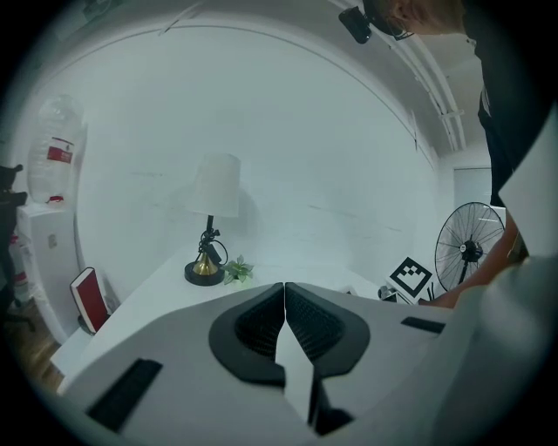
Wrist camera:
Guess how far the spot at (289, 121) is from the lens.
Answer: Around 52.2 cm.
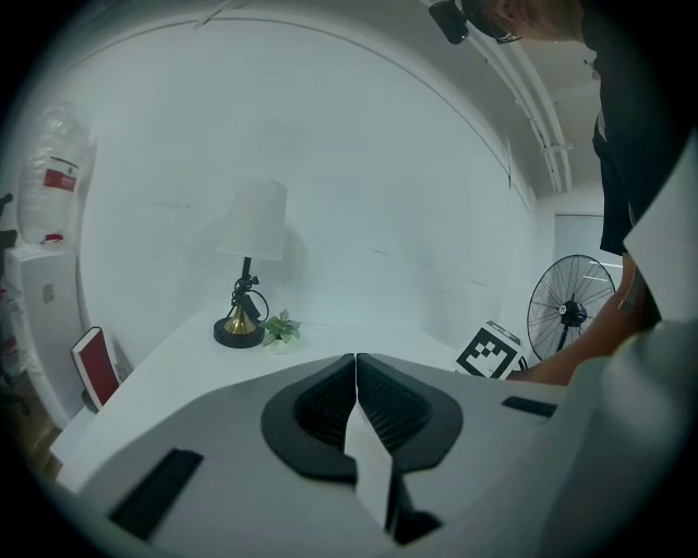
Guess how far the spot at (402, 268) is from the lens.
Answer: Around 66.8 cm.
